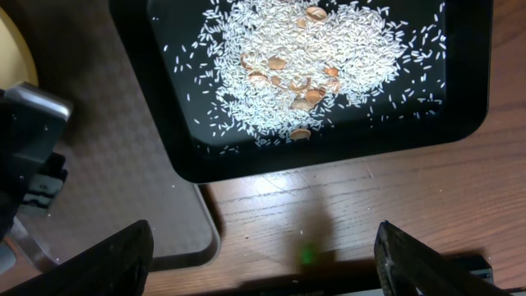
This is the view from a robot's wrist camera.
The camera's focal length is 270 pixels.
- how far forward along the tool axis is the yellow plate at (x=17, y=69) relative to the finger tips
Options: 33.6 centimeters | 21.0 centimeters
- 21.0 centimeters
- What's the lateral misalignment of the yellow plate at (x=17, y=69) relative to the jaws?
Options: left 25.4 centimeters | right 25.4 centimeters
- left 25.4 centimeters
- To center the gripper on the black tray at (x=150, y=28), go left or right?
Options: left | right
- left
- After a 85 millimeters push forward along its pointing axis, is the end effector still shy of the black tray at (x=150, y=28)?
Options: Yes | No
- Yes
